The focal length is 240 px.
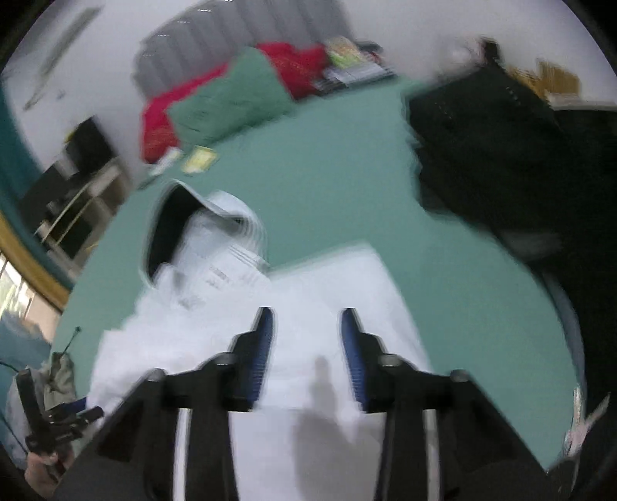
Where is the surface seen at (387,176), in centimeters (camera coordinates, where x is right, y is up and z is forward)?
(11.9, 11.7, 32.5)

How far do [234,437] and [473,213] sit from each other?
33.2 centimetres

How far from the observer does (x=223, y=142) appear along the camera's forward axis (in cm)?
86.4

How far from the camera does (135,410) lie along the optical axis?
4.9cm

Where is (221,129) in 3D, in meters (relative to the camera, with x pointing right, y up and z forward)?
(-0.352, 0.511, 0.819)

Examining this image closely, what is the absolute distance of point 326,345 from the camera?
0.637ft

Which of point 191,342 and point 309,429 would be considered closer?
point 309,429

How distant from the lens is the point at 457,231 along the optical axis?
0.222 meters

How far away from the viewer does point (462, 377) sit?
0.065 meters

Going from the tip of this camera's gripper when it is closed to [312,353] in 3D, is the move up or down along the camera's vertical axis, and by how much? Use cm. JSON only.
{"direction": "down", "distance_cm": 4.9}

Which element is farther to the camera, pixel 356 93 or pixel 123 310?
pixel 356 93

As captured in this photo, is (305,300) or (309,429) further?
(305,300)

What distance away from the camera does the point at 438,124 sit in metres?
0.251

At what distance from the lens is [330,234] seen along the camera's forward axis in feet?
0.947

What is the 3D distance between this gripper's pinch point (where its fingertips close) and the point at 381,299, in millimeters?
97

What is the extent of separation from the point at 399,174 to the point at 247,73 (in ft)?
2.512

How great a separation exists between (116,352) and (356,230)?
43.7cm

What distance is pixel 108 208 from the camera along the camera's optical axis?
1.294 m

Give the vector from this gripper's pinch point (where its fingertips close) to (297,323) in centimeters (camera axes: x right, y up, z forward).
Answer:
(-1.0, -2.9, 8.9)

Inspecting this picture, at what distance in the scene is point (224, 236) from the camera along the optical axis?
36.0 cm

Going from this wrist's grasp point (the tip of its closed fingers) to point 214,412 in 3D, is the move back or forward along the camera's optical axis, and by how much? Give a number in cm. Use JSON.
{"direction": "back", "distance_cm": 7.6}

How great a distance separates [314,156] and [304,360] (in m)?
0.388

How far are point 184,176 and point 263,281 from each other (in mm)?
716

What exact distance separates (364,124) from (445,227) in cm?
37.4

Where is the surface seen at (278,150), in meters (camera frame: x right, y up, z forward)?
(-0.072, 0.262, 0.548)

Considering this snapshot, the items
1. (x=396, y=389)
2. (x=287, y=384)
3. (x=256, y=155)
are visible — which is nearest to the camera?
(x=396, y=389)

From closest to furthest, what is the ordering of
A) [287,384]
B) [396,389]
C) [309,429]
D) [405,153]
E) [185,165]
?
[396,389], [309,429], [287,384], [405,153], [185,165]
